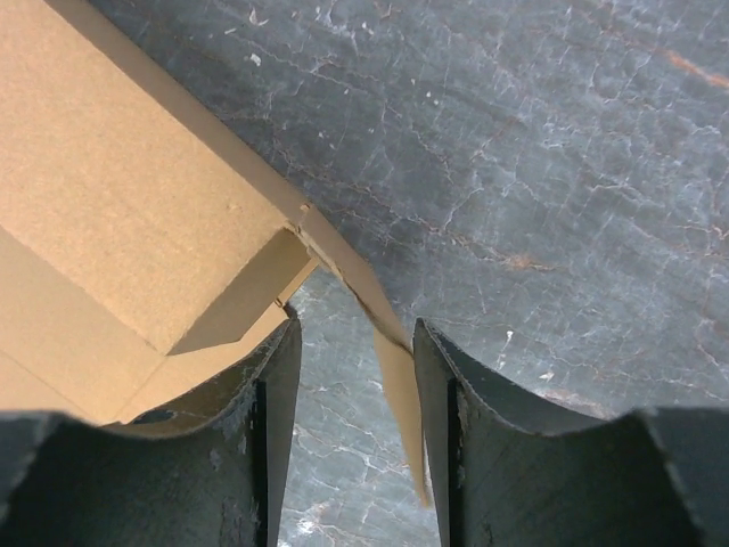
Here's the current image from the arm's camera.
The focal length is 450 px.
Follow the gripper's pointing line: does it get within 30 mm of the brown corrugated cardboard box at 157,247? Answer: Nope
